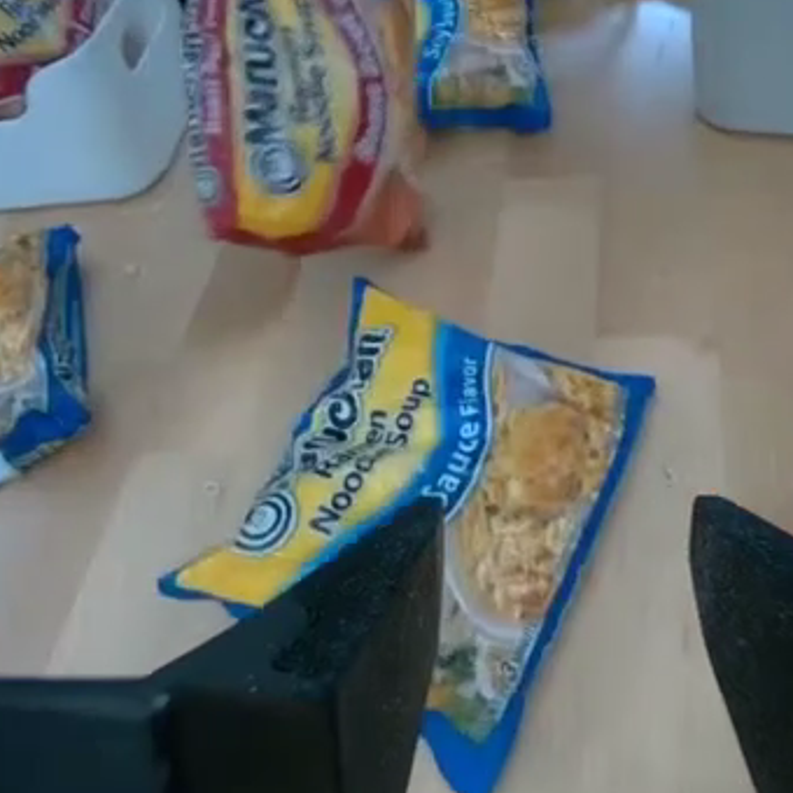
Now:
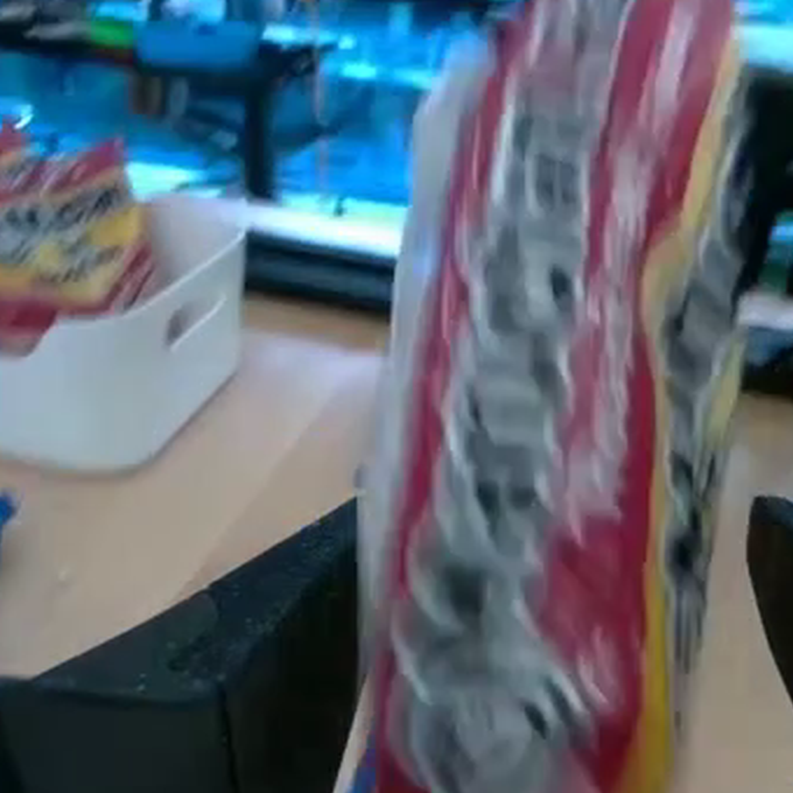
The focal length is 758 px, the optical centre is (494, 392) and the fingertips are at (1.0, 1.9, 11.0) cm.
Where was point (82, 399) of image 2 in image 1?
[85, 137]
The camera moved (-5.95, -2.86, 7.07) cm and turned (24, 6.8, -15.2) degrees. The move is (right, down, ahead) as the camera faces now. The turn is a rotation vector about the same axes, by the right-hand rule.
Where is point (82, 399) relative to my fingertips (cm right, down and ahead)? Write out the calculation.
In image 1: (85, 137)
Lens distortion: too large to triangulate
Depth ≈ 30.8 cm
Right of the camera ≈ -16.9 cm
Down from the camera ≈ 0.3 cm
Offset = (right, down, depth) − fingertips = (-16.9, 0.3, 30.8) − (1.0, 1.9, 11.0) = (-17.9, -1.6, 19.8) cm
Would the fingertips close on that exact spot? no
